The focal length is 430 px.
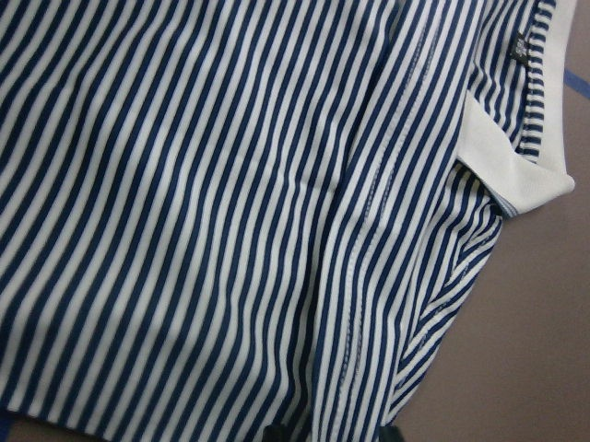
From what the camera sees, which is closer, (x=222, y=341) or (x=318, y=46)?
(x=222, y=341)

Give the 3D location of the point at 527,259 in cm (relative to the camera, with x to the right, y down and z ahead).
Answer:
(12.3, 2.1, 22.6)

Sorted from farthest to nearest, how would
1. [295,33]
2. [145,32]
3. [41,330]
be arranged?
[295,33], [145,32], [41,330]

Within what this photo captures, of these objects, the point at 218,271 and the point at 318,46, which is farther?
the point at 318,46

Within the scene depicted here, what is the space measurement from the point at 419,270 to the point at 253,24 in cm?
13.1

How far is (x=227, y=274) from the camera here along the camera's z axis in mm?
167

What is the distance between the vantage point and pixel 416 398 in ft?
0.640

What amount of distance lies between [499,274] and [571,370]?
0.214 ft

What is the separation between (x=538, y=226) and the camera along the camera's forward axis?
0.232m

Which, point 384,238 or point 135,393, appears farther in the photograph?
point 384,238

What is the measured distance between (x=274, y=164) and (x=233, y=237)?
0.035 m

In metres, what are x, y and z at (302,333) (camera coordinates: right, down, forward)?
(0.003, 0.047, 0.177)

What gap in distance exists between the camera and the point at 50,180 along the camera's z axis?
15.1 centimetres

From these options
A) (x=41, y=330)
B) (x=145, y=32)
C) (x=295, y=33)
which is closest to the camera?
(x=41, y=330)

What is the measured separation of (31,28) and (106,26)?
0.085 feet

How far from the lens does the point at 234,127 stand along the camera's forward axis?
17.3cm

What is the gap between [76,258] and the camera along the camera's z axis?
0.491 feet

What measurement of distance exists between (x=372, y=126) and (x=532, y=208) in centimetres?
9.6

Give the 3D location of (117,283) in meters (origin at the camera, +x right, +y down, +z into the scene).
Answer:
(-0.063, 0.023, 0.152)

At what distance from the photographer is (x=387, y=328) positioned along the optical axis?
0.181 meters

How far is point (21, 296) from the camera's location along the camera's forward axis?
14.3cm

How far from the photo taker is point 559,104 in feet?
0.788
